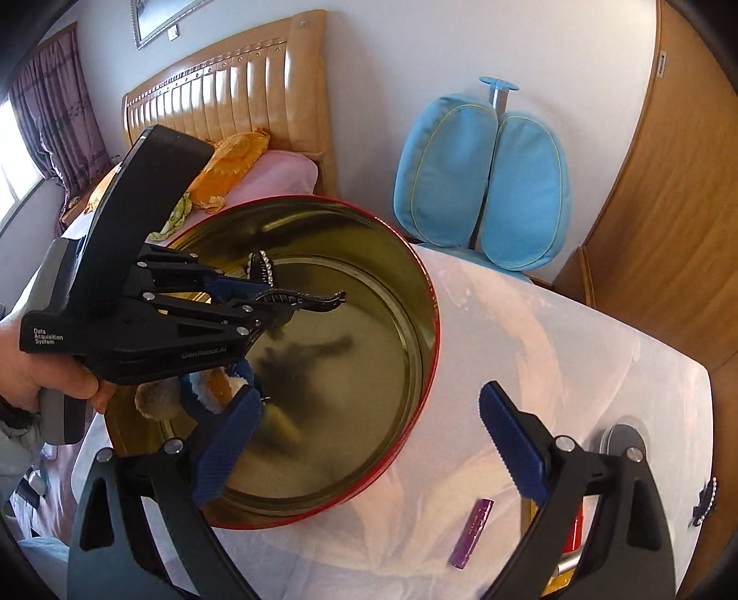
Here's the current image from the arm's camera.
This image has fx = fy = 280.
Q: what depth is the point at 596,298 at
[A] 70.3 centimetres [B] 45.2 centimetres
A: [A] 70.3 centimetres
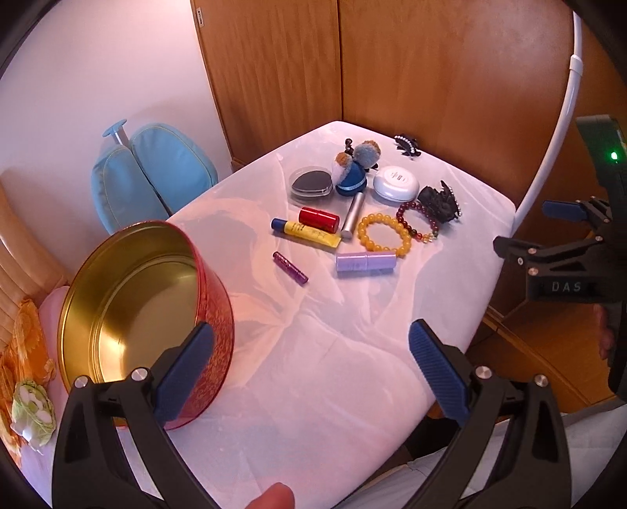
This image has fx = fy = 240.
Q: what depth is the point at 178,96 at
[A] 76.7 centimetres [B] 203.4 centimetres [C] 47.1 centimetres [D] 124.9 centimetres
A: [A] 76.7 centimetres
